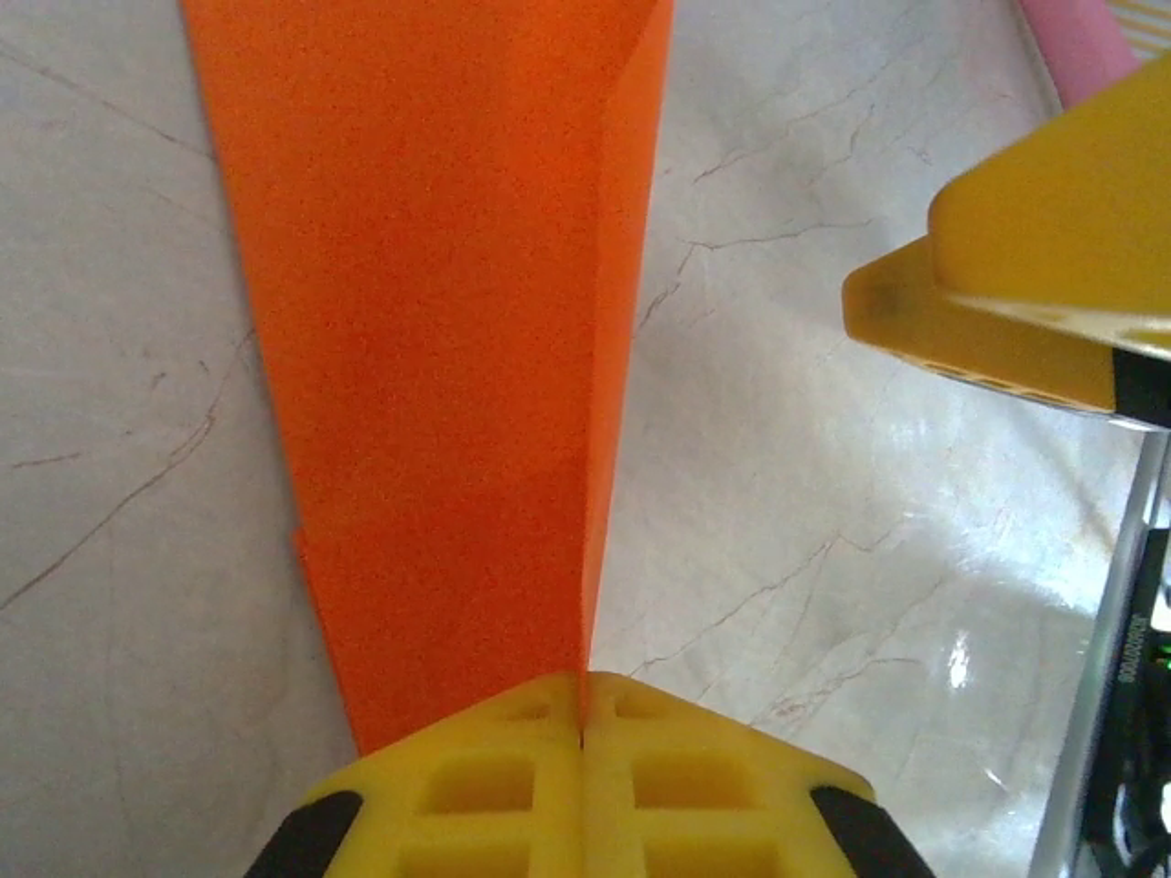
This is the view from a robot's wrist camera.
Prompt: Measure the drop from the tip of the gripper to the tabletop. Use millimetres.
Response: approx. 31 mm

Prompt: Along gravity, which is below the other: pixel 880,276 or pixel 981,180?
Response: pixel 880,276

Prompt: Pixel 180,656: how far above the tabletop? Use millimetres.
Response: approx. 0 mm

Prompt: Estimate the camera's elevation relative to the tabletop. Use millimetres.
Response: approx. 104 mm

